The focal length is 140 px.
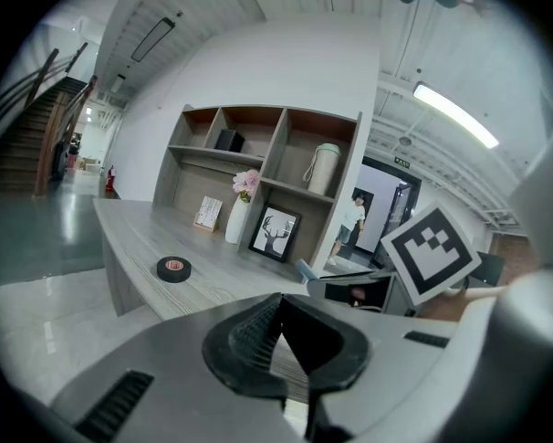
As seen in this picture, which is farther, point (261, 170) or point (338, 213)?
point (338, 213)

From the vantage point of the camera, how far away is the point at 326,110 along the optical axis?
487 millimetres

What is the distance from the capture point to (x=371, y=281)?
10.8cm

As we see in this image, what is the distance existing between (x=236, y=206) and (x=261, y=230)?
135 mm

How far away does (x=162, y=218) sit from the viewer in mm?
500

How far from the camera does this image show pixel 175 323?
4.9 cm

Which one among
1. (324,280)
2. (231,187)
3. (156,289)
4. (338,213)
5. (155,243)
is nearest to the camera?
(324,280)

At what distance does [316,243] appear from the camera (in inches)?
20.54

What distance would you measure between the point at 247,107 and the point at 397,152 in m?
3.208

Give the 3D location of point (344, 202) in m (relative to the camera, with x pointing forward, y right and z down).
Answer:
(0.485, 0.256, -0.073)

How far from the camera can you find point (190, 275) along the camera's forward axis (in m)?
0.268

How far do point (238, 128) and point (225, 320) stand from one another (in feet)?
2.532

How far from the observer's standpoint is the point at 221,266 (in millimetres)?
355

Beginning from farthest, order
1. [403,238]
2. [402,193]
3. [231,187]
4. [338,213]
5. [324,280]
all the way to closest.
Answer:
[402,193] > [231,187] > [338,213] > [324,280] > [403,238]

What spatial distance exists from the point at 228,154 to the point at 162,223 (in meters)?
0.376

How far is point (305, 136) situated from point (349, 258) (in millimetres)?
3237

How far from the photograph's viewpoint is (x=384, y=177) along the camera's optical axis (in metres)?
3.094

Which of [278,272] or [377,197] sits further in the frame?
[377,197]

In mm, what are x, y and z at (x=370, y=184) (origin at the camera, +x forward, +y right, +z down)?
(3257, 2562, -1010)

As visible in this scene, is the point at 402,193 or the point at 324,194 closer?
the point at 324,194

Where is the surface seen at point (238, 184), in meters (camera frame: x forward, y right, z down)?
(0.482, -0.137, -0.136)

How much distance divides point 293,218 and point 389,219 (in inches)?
152.58

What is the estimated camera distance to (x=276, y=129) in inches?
16.44
